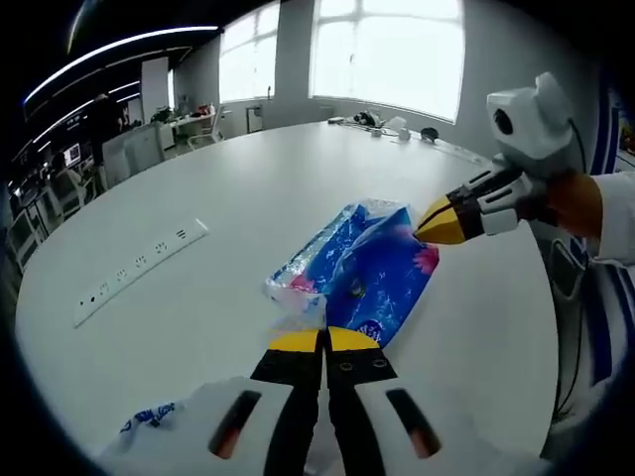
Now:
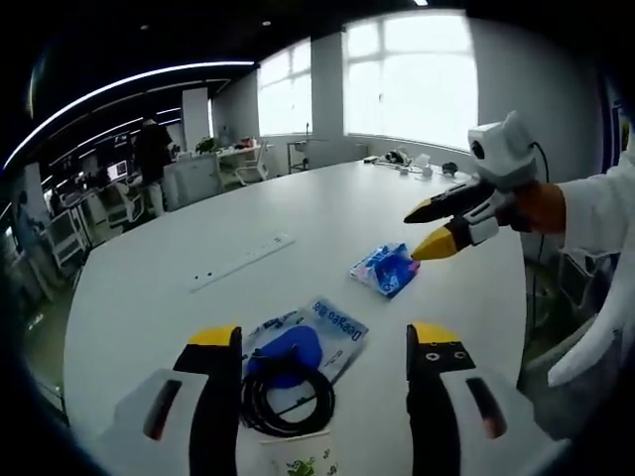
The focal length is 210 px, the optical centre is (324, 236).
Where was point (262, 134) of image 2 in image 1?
[222, 101]
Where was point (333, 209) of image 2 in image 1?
[277, 177]
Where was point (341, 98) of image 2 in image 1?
[308, 59]
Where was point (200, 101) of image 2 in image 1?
[160, 72]
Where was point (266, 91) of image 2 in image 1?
[228, 56]
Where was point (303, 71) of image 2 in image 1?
[268, 33]
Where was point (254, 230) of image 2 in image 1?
[159, 218]
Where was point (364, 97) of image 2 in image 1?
[333, 58]
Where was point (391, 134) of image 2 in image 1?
[361, 97]
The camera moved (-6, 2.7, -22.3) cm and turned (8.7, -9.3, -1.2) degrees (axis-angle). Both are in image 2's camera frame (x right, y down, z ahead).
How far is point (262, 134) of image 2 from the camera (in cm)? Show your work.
In image 1: (222, 101)
Lens distortion: too large to triangulate
Depth ≈ 404.0 cm
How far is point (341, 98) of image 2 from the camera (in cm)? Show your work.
In image 1: (308, 59)
Lens distortion: too large to triangulate
Depth ≈ 245.1 cm
